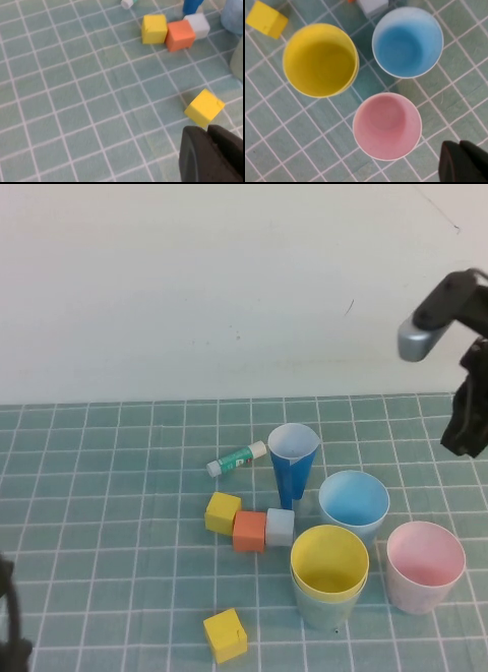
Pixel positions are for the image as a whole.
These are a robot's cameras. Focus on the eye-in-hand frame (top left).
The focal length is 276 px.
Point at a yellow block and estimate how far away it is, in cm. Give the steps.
Location: (205, 107)
Edges: (192, 120), (215, 96)
Size in pixels = sqrt((215 - 192)**2 + (120 - 96)**2) = 33 px
True size ~ 5.0 cm
Distance from the camera = focal length * true size / size in pixels = 276 * 5.0 / 33 = 41.8 cm
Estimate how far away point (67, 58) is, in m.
0.483
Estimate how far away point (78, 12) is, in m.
0.530
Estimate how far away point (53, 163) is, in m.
0.400
